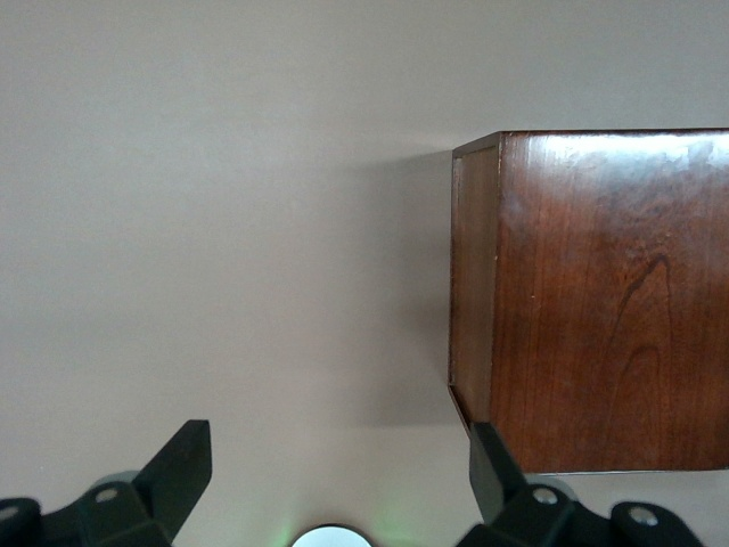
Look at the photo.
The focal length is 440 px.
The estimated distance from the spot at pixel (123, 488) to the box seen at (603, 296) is 42.1 cm.
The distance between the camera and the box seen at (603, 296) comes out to 41.8 cm.
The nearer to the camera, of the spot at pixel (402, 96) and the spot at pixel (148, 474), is the spot at pixel (148, 474).
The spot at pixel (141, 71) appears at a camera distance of 56.9 cm.
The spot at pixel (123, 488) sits 11.1 cm from the camera.
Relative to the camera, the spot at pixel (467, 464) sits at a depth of 68.8 cm.
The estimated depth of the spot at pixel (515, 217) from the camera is 40.2 cm.
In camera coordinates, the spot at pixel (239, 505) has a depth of 69.6 cm.
